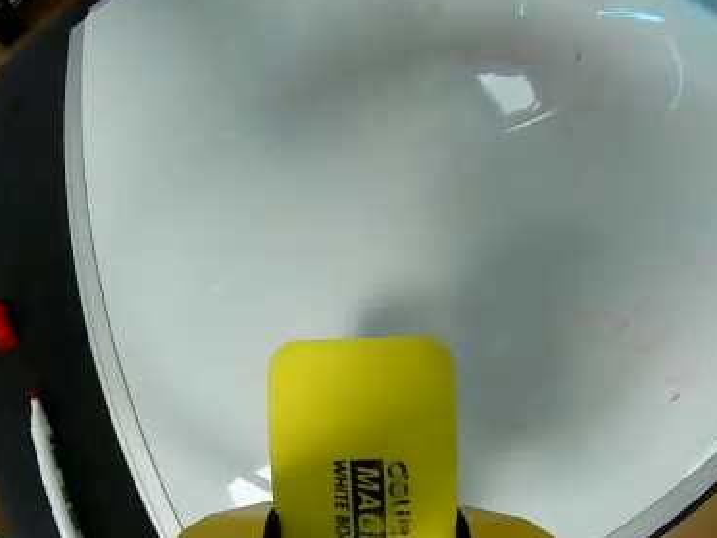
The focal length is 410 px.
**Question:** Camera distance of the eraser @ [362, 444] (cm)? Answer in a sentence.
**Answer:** That's 9 cm.

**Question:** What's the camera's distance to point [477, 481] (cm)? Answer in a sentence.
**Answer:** It's roughly 16 cm from the lens.

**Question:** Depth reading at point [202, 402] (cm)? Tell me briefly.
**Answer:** Roughly 18 cm from the viewpoint.

